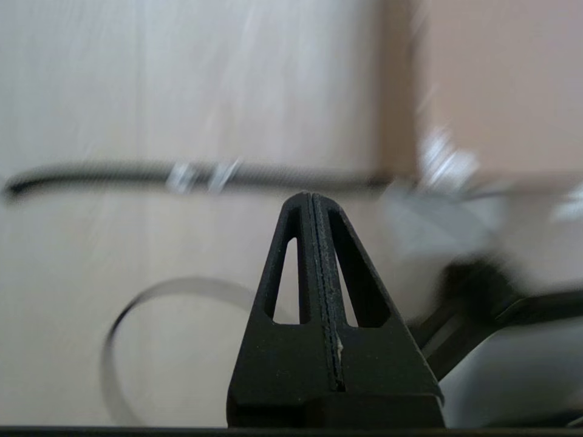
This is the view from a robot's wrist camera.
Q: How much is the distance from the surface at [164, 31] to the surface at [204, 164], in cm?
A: ~18.4 cm
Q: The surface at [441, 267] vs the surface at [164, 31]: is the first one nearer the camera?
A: no
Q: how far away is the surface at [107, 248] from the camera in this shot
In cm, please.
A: ~57.2 cm
